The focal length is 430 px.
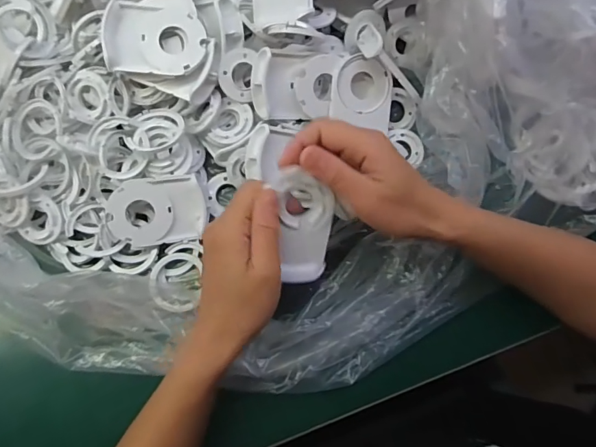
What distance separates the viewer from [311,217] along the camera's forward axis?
0.320m

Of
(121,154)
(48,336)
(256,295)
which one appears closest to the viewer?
(256,295)

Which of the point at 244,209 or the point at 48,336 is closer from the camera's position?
the point at 244,209

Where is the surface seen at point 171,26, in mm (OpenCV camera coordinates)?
(-105, -163, 359)

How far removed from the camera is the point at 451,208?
311mm

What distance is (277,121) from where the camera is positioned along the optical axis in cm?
39.2

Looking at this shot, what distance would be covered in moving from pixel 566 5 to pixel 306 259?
0.890 feet

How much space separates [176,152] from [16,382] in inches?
9.35

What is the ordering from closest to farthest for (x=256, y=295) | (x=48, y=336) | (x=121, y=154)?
(x=256, y=295)
(x=48, y=336)
(x=121, y=154)

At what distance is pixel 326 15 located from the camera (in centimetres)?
39.2

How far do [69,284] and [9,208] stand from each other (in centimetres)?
9.5

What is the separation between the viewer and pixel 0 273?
33.7 centimetres

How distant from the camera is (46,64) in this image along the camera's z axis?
37.5cm

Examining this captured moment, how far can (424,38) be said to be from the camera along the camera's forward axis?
1.303ft

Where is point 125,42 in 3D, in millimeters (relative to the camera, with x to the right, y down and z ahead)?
(-140, -146, 351)

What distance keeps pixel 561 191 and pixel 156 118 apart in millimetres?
364

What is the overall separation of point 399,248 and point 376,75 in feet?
0.518

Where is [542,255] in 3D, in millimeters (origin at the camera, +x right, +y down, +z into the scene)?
(183, 24, 321)

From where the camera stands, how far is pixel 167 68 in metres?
0.355

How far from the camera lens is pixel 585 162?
1.233ft

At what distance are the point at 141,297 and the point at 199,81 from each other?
191 millimetres

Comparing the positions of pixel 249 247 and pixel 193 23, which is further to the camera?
pixel 193 23

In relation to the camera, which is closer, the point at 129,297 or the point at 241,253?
the point at 241,253
